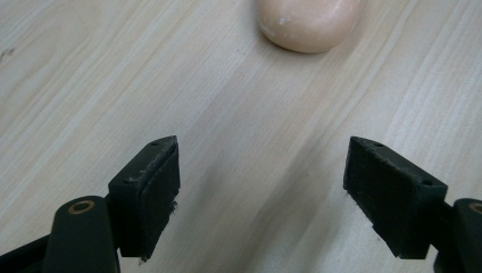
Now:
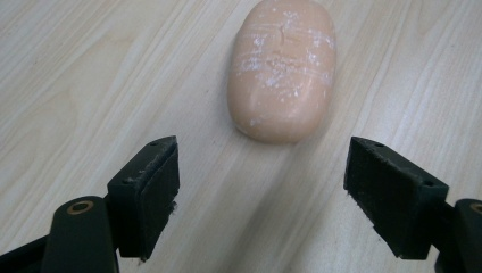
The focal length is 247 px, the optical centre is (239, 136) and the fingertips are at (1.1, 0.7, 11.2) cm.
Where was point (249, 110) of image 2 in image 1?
[281, 6]
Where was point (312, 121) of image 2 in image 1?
[343, 24]
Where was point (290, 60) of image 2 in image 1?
out of view
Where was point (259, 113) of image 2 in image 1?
[291, 9]
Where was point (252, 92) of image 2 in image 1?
out of view
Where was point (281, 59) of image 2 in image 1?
out of view
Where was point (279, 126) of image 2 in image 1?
[309, 25]
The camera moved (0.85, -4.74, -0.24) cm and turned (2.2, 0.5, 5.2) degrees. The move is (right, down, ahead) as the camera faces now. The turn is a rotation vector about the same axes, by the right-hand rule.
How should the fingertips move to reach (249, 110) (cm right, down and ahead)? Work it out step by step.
In image 1: (281, 6)
Lens distortion: small
Without the rotation = (281, 6) rotated by (-2.2, -0.5, -5.2) degrees = (267, 15)
Parallax in y = 15 - 110 = -95 px
Pixels from centre = 15 - 136 = -121 px
Depth = (focal length * move down - pixels from centre * move ahead) / parallax = (247 * (-4.74) - (-121) * (-0.24)) / (-95) = (-1170.78 - 29.04) / (-95) = -1199.82 / (-95) = 12.6 cm
Right of the camera = (x - centre x) * depth / focal length = (249 - 239) * 12.6 / 247 = 0.5 cm
Down from the camera = (y - centre y) * depth / focal length = (110 - 136) * 12.6 / 247 = -1.3 cm
From the fingertips = (right, down, depth) - fingertips = (0.5, -1.3, 12.6) - (1.1, 0.7, 11.2) = (-0.6, -2.0, 1.4) cm
Between the fingers? no
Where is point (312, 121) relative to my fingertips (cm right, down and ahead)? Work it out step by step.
In image 1: (343, 24)
Lens distortion: small
Without the rotation = (343, 24) rotated by (-2.2, -0.5, -5.2) degrees = (329, 27)
Parallax in y = 27 - 121 = -94 px
Pixels from centre = 27 - 136 = -109 px
Depth = (focal length * move down - pixels from centre * move ahead) / parallax = (247 * (-4.74) - (-109) * (-0.24)) / (-94) = (-1170.78 - 26.16) / (-94) = -1196.94 / (-94) = 12.7 cm
Right of the camera = (x - centre x) * depth / focal length = (312 - 239) * 12.7 / 247 = 3.8 cm
Down from the camera = (y - centre y) * depth / focal length = (121 - 136) * 12.7 / 247 = -0.8 cm
From the fingertips = (right, down, depth) - fingertips = (3.8, -0.8, 12.7) - (1.1, 0.7, 11.2) = (2.7, -1.5, 1.5) cm
Between the fingers? no
